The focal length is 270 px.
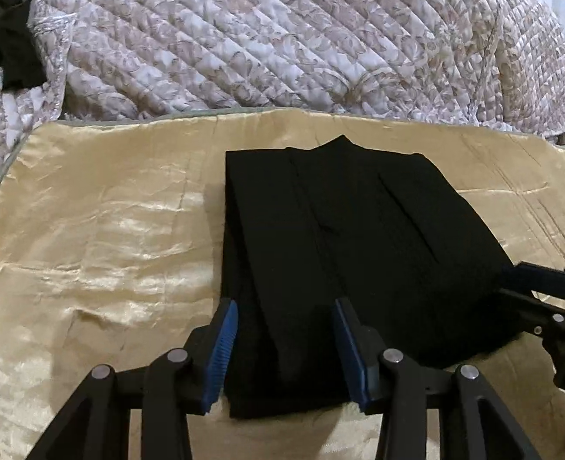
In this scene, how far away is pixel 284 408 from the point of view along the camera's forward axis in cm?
10.8

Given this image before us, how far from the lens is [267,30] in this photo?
0.304 metres

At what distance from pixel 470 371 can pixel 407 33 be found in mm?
440

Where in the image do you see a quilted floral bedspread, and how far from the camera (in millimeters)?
(265,31), 304 millimeters

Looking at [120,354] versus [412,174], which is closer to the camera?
[120,354]

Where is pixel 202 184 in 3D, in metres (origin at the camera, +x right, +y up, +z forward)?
(-0.075, 0.043, 0.243)

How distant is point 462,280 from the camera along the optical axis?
13.2 centimetres

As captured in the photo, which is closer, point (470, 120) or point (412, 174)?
point (412, 174)

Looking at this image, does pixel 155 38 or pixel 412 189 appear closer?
pixel 412 189

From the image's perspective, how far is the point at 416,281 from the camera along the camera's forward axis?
0.133 meters

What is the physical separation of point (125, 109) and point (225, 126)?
17.4cm

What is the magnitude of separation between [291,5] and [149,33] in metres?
0.209

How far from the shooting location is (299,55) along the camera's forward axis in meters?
0.327

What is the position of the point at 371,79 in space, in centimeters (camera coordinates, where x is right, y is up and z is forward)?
(13.6, 23.1, 34.6)

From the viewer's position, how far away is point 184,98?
0.335m

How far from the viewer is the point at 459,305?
0.122m

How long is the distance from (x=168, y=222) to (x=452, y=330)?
21.7cm

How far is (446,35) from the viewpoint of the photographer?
284mm

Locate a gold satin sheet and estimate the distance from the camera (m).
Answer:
(91, 240), 0.180 m
